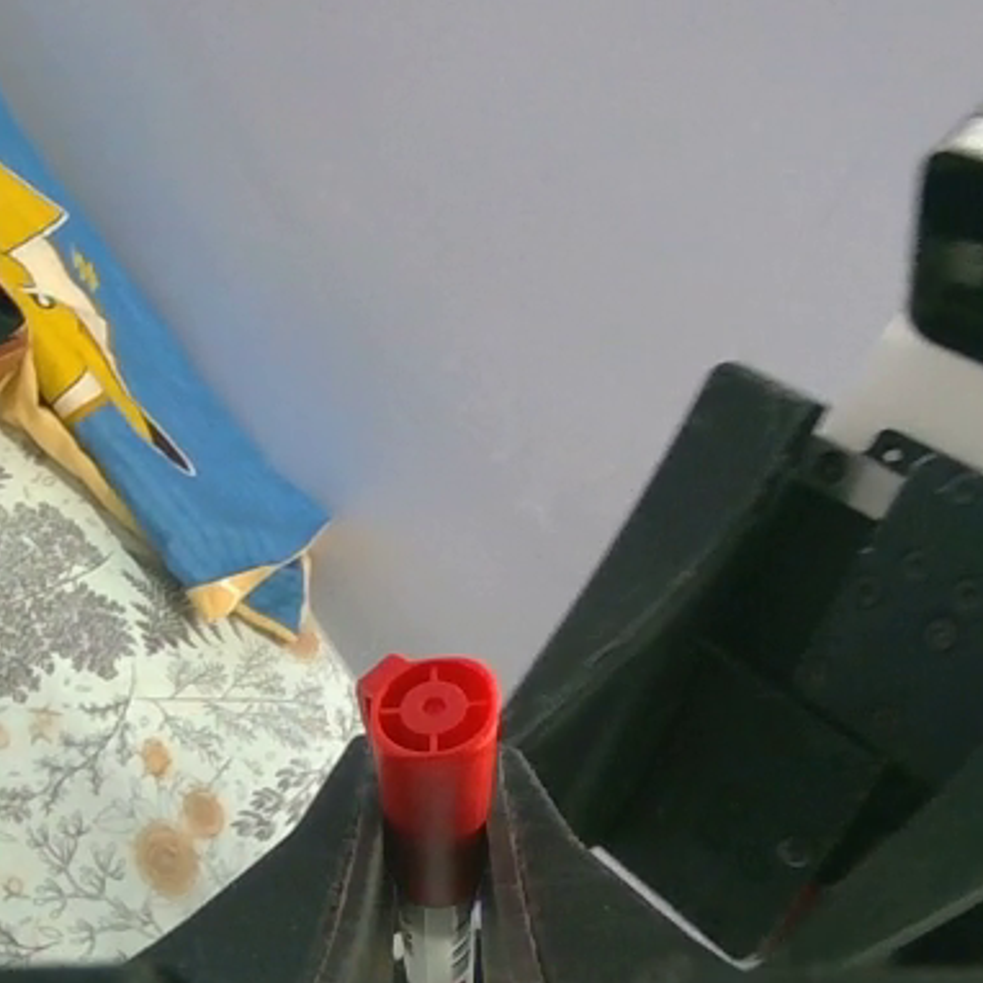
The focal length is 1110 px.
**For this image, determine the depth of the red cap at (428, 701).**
10.3 cm

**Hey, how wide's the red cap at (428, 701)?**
1.1 cm

